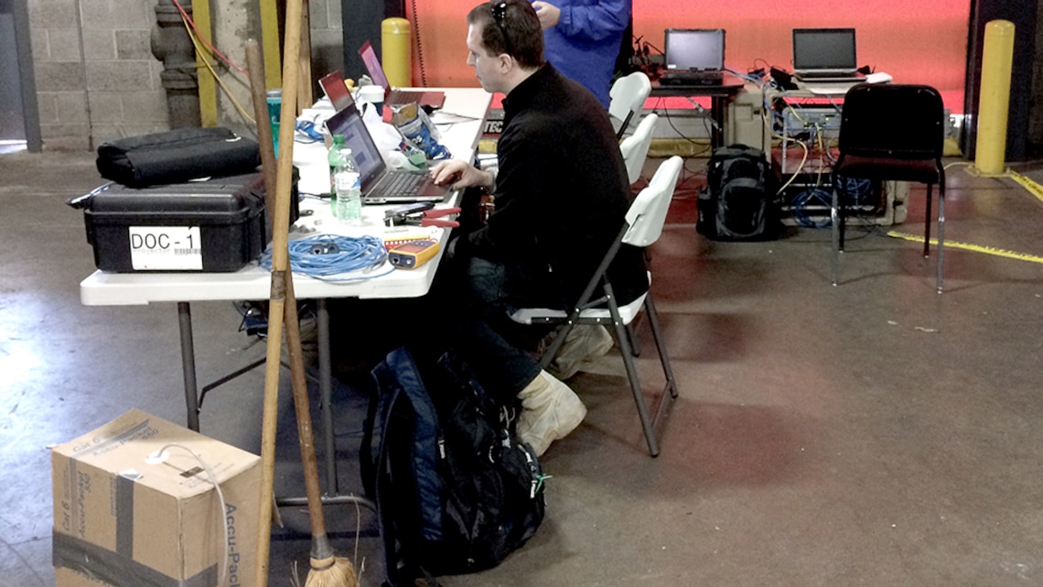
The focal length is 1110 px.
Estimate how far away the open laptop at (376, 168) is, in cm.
306.2
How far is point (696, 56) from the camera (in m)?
5.469
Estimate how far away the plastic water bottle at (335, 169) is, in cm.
317.0
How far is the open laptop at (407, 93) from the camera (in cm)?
428.5
